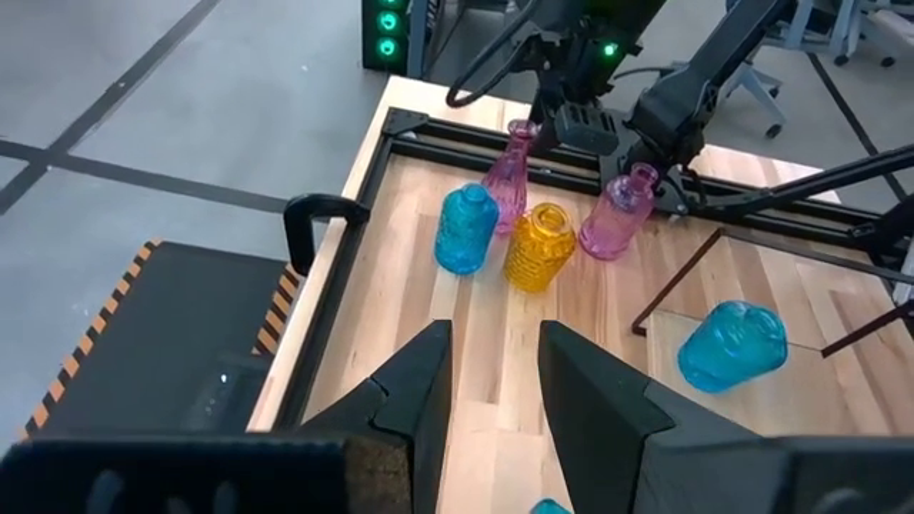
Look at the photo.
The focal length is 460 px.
Question: Determine the left-right offset of the yellow vase from the fingertips. Report lengths in cm. Digits only. Count left as positive.
Answer: -7.4

Question: How far is the yellow vase from where the picture was taken? Report lengths in cm. Digits only.
Answer: 49.3

